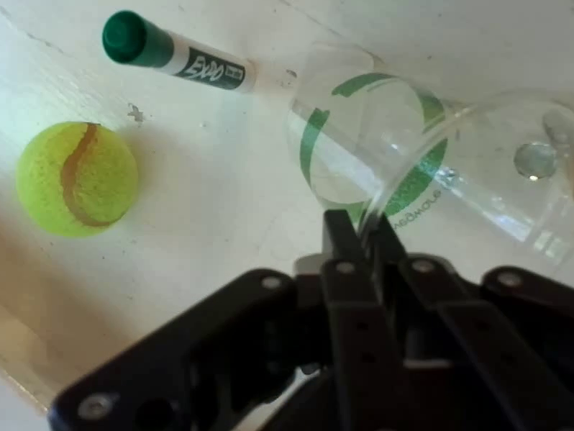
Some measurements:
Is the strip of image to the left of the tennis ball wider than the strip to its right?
No.

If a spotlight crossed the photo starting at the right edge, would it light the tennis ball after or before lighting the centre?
After.

